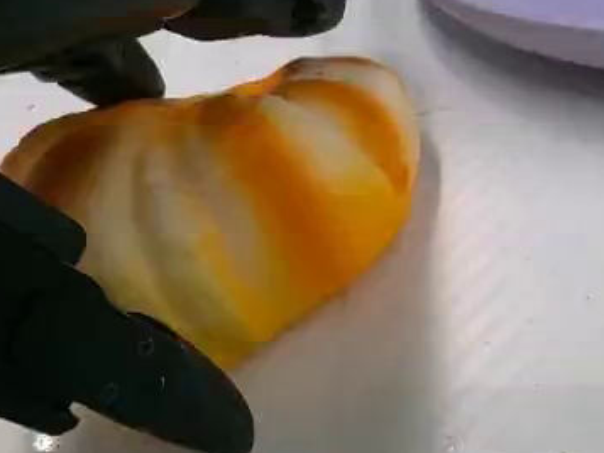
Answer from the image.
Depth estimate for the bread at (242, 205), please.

Close to 12.5 cm.

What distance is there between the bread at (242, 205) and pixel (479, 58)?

Somewhere around 9.5 cm.

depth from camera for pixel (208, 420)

Estimated at 11.0 cm.

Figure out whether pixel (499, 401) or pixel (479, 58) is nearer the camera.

Looks like pixel (499, 401).

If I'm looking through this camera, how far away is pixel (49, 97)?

The camera is 25.6 cm from pixel (49, 97).

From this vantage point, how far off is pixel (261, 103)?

Its depth is about 12.9 cm.

